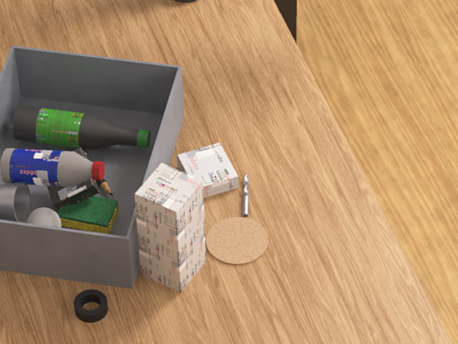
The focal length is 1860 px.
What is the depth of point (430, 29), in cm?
475.2
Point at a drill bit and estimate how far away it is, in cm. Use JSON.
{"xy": [245, 197], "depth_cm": 311.3}
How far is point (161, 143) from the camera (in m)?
3.080
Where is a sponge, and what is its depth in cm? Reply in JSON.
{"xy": [90, 214], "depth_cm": 306.8}
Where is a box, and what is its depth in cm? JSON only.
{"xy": [171, 227], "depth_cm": 288.0}
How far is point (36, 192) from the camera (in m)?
3.139
